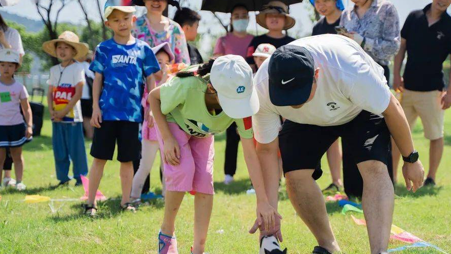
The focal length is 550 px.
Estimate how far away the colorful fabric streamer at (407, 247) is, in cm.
383.0
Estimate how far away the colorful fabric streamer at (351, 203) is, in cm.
543.8
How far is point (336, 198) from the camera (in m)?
5.828
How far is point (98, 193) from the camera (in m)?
6.023
